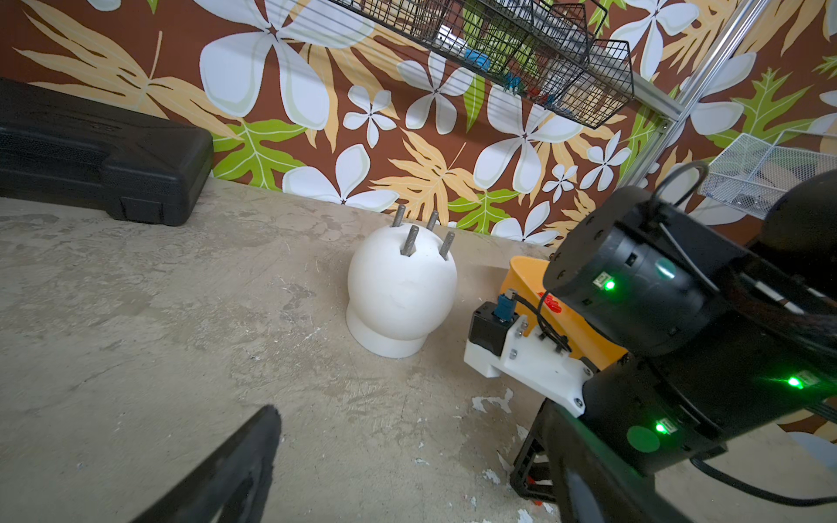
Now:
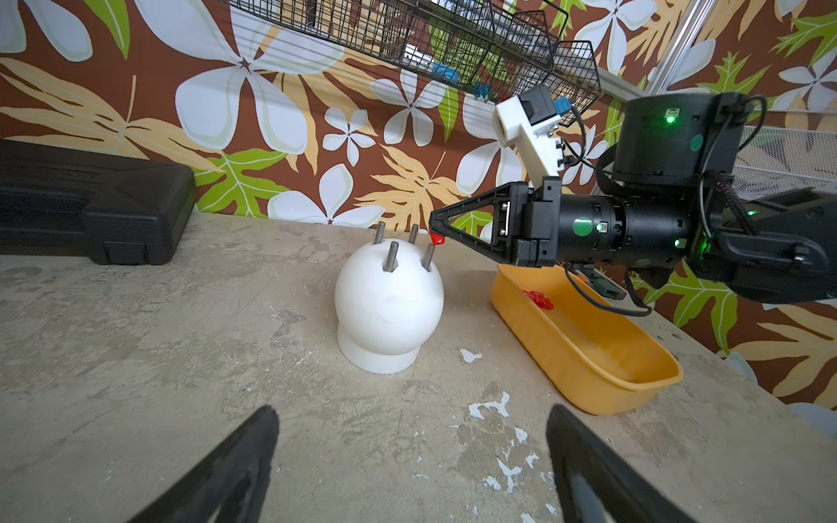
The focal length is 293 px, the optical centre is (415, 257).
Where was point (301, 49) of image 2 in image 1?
[330, 20]
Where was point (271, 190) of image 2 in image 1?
[288, 164]
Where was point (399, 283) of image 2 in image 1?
[415, 269]
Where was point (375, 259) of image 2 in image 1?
[394, 242]
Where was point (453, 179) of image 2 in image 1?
[470, 172]
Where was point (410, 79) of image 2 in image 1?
[438, 64]
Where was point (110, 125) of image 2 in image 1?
[133, 81]
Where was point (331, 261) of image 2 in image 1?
[343, 241]
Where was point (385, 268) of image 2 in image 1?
[402, 252]
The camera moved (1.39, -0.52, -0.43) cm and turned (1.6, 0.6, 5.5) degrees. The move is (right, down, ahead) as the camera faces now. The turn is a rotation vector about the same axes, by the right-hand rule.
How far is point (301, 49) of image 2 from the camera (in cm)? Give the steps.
Same point in image 1: (330, 20)
Lens distortion: small, but non-square pixels can throw off triangulation
Estimated depth ~ 45.5 cm
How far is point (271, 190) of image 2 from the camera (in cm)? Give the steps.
Same point in image 1: (288, 164)
Lens distortion: small
Corrected for the turn = (288, 164) rotated by (-1.6, -0.6, -5.5) degrees = (277, 185)
Shift in x = 277 - 271 = 6 px, too small to triangulate
Estimated depth ~ 54.1 cm
